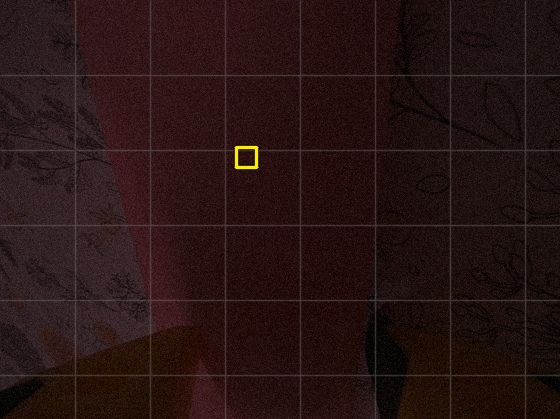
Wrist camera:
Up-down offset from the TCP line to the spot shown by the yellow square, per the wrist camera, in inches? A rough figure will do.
Up: 2in.

